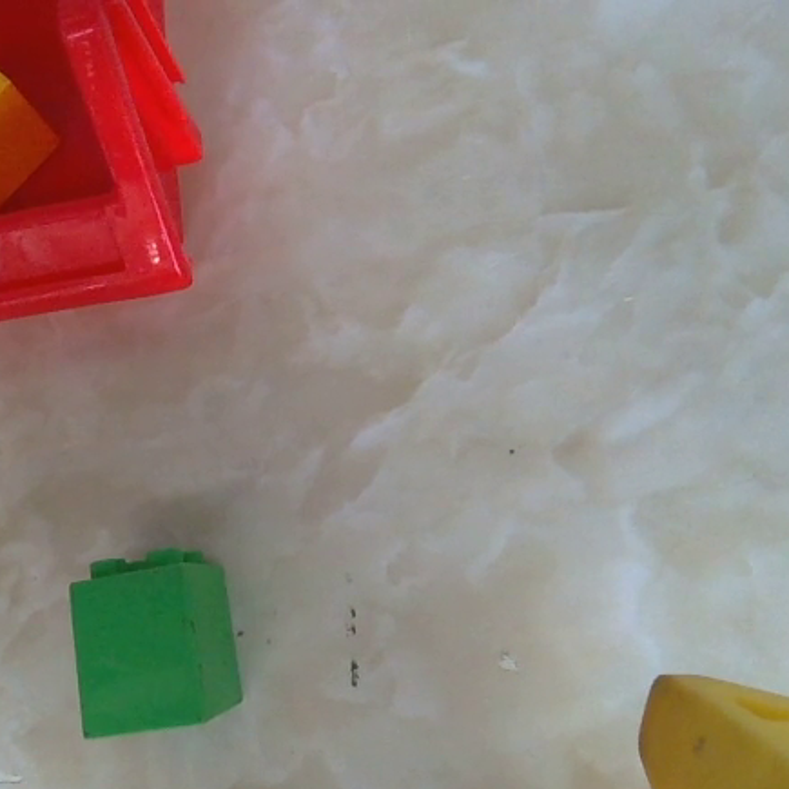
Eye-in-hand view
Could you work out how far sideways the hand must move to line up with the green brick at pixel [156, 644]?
Left: 1.3 in.
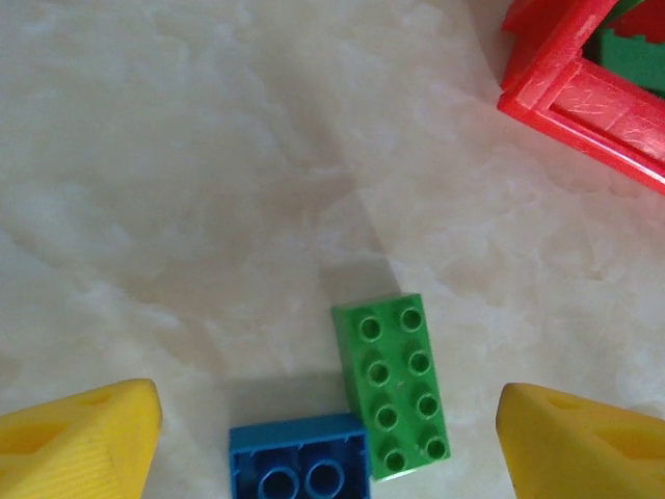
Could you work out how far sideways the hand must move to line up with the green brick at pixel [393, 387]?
Right: 0.9 in.
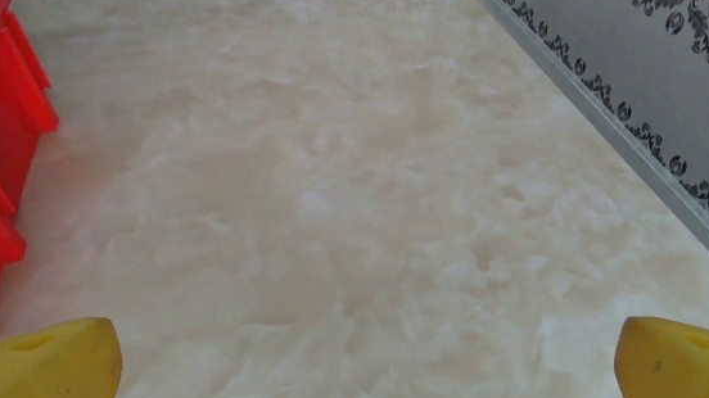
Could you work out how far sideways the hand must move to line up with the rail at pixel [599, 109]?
Right: 7.5 in.
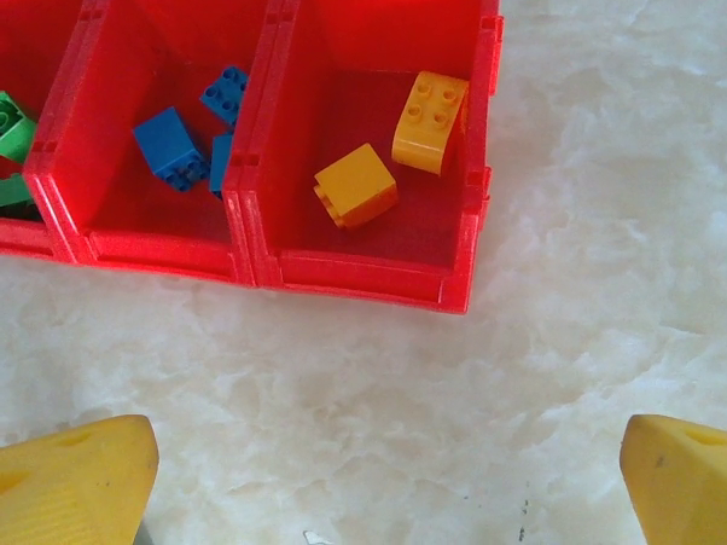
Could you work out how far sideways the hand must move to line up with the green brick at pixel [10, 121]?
Left: 10.0 in.
